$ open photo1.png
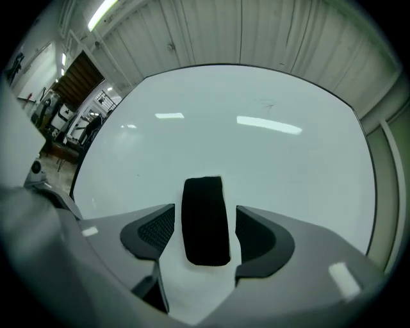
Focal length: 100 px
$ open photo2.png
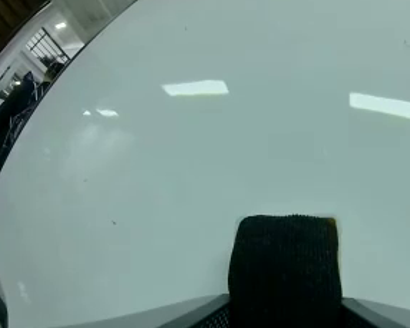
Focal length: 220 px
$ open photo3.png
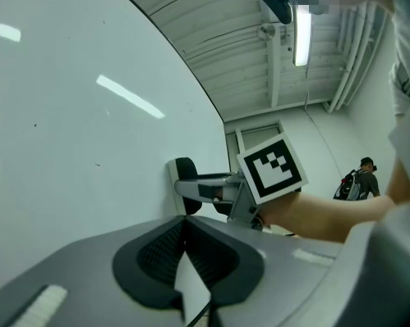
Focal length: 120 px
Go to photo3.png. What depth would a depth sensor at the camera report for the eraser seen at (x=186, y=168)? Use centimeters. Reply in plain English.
Seen from the camera, the eraser seen at (x=186, y=168) lies at a depth of 23.5 centimeters.

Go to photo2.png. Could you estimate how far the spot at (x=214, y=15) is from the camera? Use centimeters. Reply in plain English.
From where the picture was taken, the spot at (x=214, y=15) is about 29.5 centimeters away.

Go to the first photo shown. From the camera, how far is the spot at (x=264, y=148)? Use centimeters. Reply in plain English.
From the lens, the spot at (x=264, y=148) is about 14.6 centimeters away.

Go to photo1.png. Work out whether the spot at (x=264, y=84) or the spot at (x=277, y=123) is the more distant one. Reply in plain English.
When the spot at (x=264, y=84) and the spot at (x=277, y=123) are compared by camera distance, the farther is the spot at (x=264, y=84).

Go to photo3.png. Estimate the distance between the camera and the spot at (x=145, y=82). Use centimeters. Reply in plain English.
Relative to the camera, the spot at (x=145, y=82) sits at a depth of 19.5 centimeters.

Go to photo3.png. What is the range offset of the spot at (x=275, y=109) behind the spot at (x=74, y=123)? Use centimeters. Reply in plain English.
Compared with the spot at (x=74, y=123), the spot at (x=275, y=109) is farther from the lens by 180.6 centimeters.

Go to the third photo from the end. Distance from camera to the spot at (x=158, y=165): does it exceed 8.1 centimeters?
Yes

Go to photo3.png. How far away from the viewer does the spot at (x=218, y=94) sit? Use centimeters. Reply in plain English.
Looking through the camera, the spot at (x=218, y=94) is about 180.7 centimeters away.

